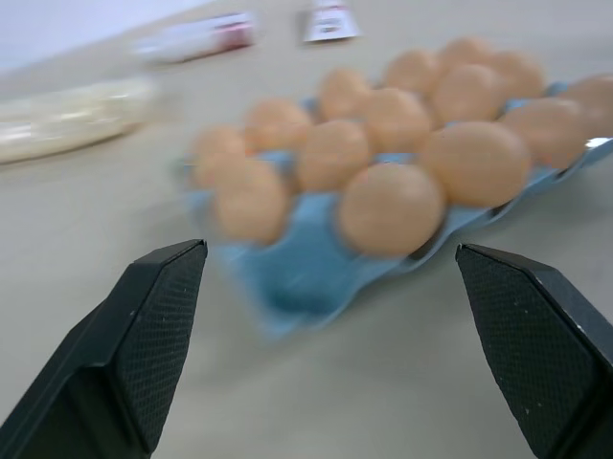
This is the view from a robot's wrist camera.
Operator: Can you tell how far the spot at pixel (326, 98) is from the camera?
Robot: 20.9 cm
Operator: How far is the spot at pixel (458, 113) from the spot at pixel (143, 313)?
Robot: 18.0 cm
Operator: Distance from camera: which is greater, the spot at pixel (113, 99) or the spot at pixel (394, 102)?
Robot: the spot at pixel (113, 99)
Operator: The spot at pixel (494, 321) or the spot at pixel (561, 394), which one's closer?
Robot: the spot at pixel (561, 394)
